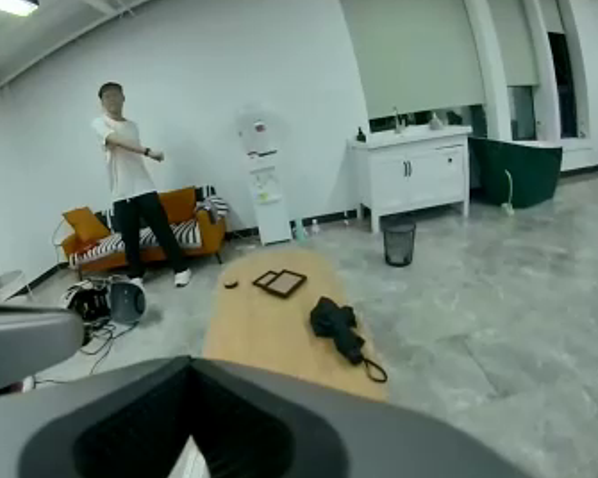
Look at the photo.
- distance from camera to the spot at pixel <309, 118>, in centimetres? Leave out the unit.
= 247
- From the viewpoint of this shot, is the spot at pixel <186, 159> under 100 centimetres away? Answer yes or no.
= No
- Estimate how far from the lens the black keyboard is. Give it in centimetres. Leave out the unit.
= Can't see any black keyboard
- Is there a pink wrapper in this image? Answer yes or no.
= No
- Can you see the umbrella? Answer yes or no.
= Yes
